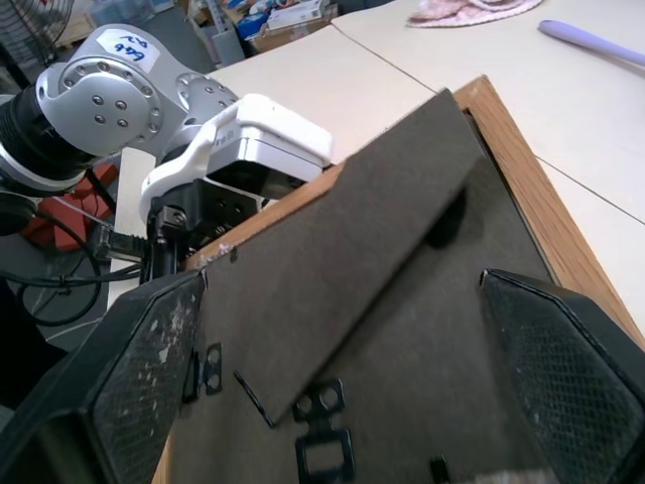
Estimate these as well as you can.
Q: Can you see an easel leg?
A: yes
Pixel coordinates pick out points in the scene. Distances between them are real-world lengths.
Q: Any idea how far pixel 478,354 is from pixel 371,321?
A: Around 3.2 centimeters.
